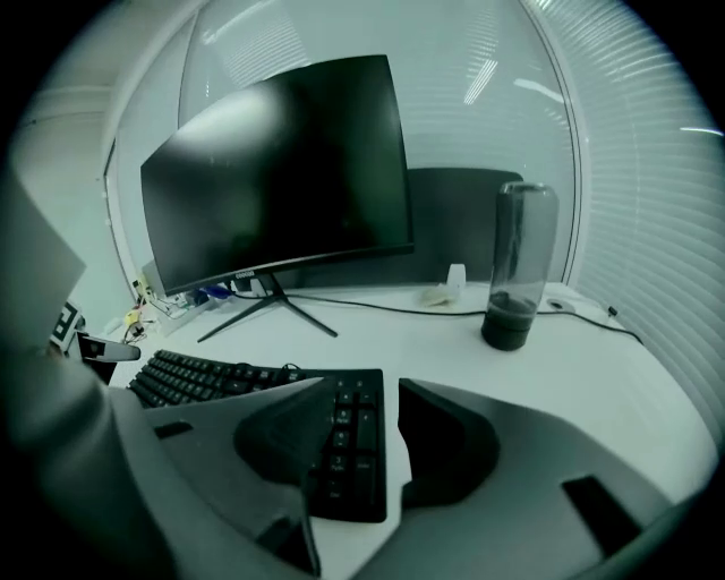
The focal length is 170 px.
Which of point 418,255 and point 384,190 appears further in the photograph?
point 418,255

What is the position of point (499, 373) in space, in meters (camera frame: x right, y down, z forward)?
(0.160, 0.096, 0.164)

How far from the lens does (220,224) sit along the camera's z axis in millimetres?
246

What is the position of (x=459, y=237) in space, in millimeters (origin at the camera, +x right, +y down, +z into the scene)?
(190, -112, 313)

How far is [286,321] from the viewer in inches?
12.75

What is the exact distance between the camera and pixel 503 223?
0.151 metres

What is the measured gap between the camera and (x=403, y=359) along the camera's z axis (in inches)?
8.29

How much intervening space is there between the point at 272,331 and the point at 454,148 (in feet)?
1.729

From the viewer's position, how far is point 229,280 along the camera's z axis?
284 millimetres

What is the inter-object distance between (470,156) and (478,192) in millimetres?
100

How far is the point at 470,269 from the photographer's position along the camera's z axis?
0.337 metres

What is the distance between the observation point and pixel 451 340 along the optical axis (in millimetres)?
226

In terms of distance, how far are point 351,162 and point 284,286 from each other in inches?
14.32

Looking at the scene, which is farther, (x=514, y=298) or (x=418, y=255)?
(x=418, y=255)

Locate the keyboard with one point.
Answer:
[352,436]

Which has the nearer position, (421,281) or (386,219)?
(386,219)

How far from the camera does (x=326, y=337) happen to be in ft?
0.882

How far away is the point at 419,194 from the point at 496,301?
0.766 ft
